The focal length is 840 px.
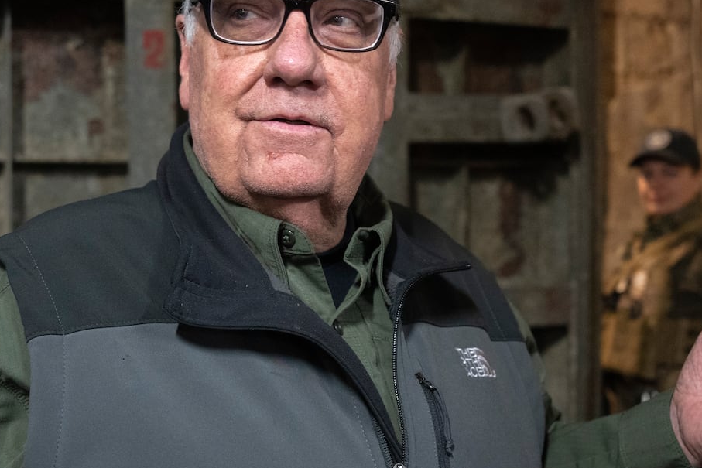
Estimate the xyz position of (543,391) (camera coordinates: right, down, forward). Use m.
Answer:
(0.37, 0.30, 1.66)

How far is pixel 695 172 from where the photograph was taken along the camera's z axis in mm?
3902

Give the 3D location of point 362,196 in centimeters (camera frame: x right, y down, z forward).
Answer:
(2, -7, 157)

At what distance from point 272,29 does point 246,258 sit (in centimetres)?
38

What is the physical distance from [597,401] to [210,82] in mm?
2193

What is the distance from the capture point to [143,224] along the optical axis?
4.48 ft

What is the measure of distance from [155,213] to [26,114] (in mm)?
1224

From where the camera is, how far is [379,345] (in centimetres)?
135

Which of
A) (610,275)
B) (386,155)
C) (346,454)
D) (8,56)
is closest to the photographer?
(346,454)

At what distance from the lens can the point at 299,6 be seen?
1.33 m

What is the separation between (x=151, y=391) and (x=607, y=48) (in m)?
3.75

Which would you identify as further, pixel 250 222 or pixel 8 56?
pixel 8 56

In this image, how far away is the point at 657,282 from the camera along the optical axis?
3.76m

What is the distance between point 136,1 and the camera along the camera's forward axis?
2.36m

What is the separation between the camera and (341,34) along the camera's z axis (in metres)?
1.39

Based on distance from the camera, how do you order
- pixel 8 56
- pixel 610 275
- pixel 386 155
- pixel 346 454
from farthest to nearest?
1. pixel 610 275
2. pixel 386 155
3. pixel 8 56
4. pixel 346 454

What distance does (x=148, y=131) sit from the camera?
2.39 m

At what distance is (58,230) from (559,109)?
2.03m

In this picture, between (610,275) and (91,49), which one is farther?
(610,275)

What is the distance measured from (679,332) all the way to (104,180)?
2.49 metres

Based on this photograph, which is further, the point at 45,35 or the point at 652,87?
the point at 652,87

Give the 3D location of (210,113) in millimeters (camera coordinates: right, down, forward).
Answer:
(-235, -201, 1371)

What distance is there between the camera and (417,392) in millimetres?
1319
